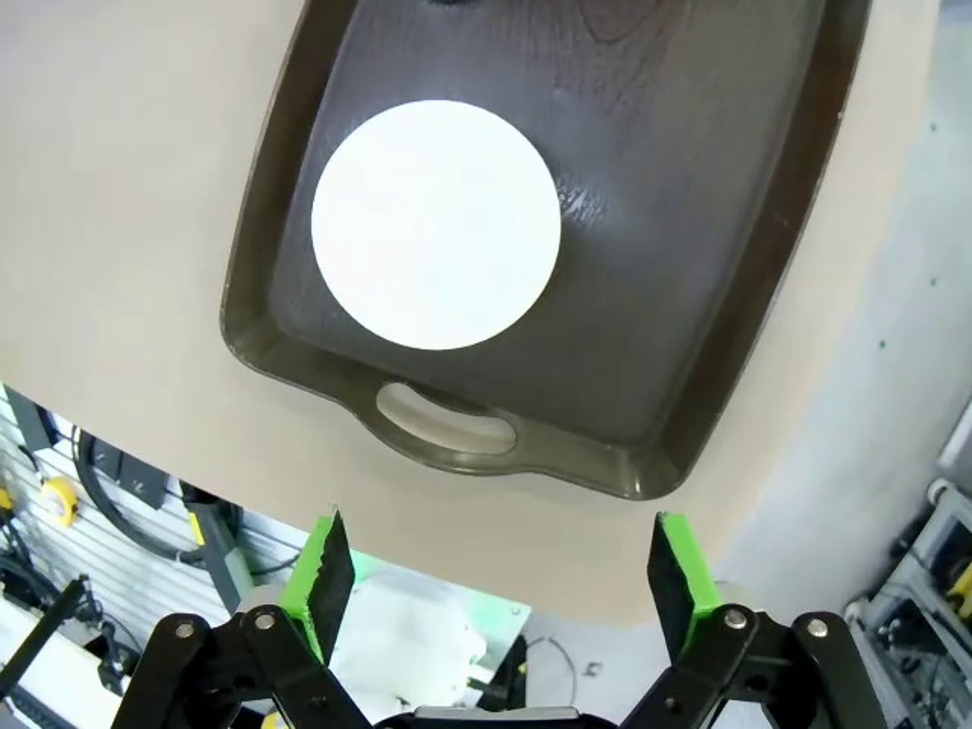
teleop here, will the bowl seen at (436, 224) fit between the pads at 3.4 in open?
no
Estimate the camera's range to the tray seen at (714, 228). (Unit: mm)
Roughly 277 mm.
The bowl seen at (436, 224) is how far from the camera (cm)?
I'd estimate 23.4 cm.
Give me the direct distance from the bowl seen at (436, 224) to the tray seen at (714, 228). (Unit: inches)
Just about 6.0 in.
